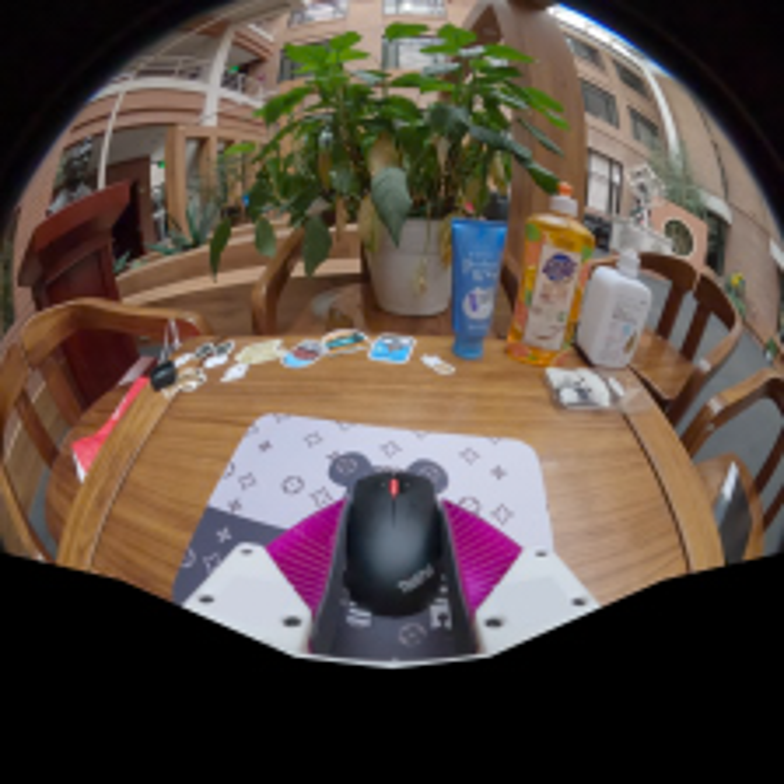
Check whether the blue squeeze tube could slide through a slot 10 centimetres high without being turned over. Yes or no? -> no
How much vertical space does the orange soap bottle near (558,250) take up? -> approx. 19.4 centimetres
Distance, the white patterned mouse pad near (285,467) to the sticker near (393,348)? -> approx. 20.5 centimetres
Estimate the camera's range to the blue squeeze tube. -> approx. 27.9 centimetres
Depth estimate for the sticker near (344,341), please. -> approx. 38.7 centimetres
